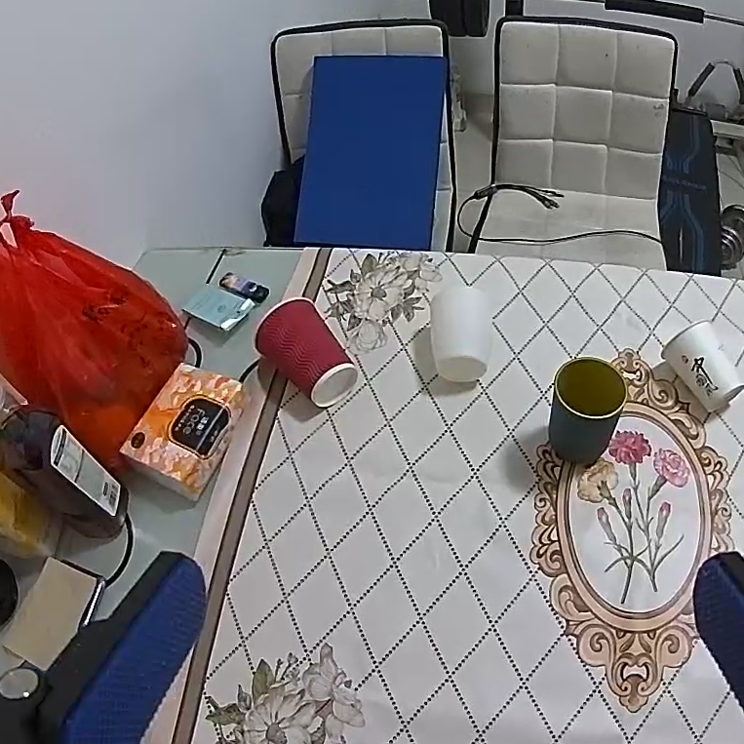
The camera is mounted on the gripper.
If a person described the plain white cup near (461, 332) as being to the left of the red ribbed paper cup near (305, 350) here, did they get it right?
No.

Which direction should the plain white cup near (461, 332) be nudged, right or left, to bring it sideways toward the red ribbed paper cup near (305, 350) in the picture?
Left.

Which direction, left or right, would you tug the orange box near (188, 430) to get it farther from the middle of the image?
Left.

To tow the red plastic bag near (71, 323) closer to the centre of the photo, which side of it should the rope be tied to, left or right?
Right.

